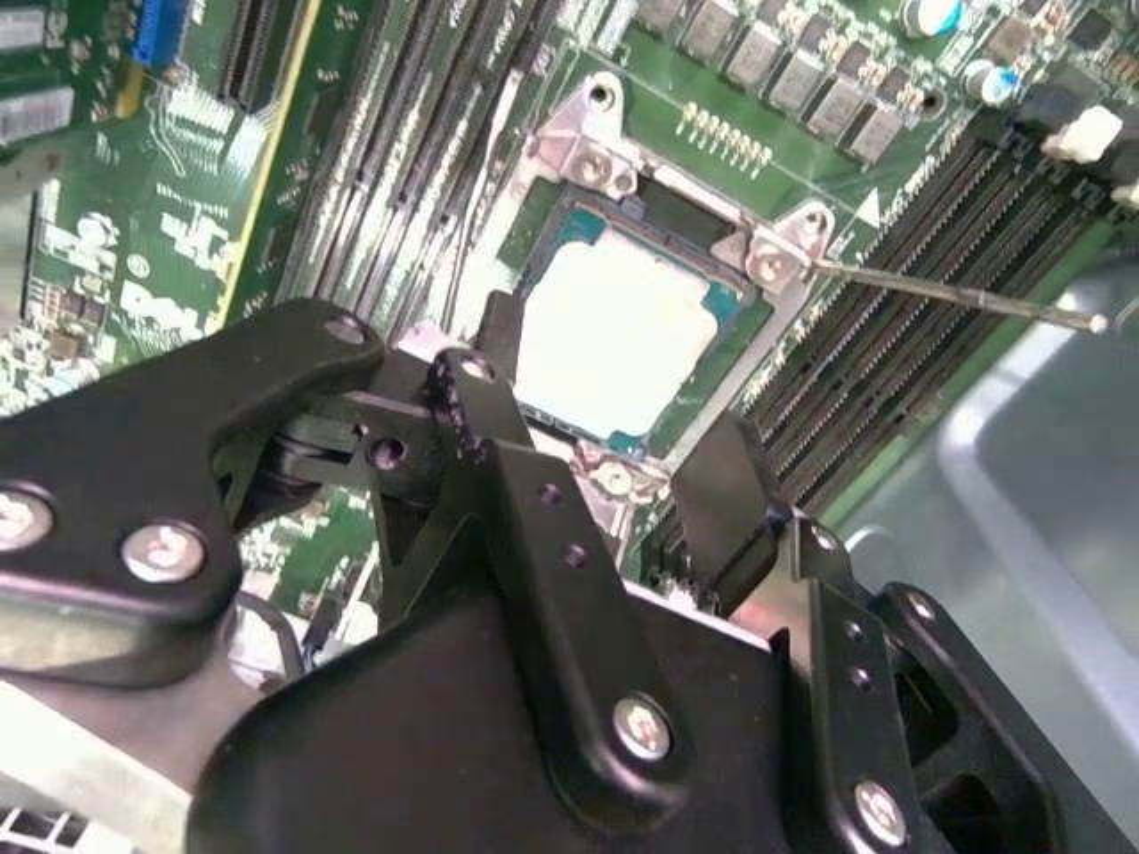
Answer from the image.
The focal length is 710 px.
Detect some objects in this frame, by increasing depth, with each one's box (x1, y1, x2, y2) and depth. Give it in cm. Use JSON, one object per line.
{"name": "green circuit board", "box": [0, 0, 132, 151], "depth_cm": 12.1}
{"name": "metal lever rod", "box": [815, 260, 1111, 334], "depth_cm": 12.6}
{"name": "white plastic connector", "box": [1041, 105, 1123, 164], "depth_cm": 13.4}
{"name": "black RAM slot", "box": [219, 0, 304, 112], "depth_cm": 14.0}
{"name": "white plastic connector", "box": [1112, 183, 1139, 210], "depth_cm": 14.4}
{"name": "black RAM slot", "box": [354, 0, 507, 317], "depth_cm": 14.9}
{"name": "black RAM slot", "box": [283, 4, 408, 299], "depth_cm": 15.1}
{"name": "black RAM slot", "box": [315, 0, 447, 299], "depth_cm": 15.3}
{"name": "green circuit board", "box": [0, 0, 1139, 610], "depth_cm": 15.5}
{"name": "green motherboard", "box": [0, 0, 1139, 614], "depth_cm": 15.7}
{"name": "black RAM slot", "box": [393, 0, 561, 331], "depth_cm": 17.6}
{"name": "green circuit board", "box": [242, 489, 376, 617], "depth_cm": 22.4}

